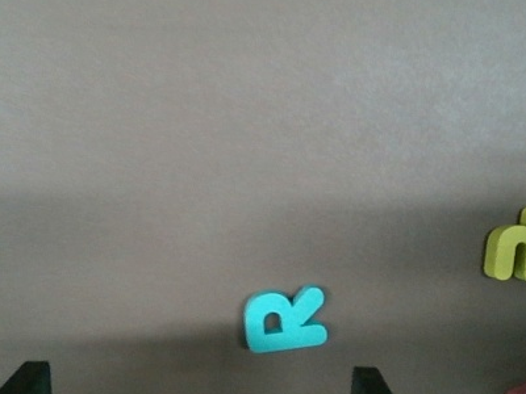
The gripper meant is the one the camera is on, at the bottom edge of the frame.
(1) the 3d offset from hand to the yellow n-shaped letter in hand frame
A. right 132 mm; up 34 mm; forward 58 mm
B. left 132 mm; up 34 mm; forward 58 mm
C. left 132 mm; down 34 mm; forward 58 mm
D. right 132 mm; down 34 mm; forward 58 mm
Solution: A
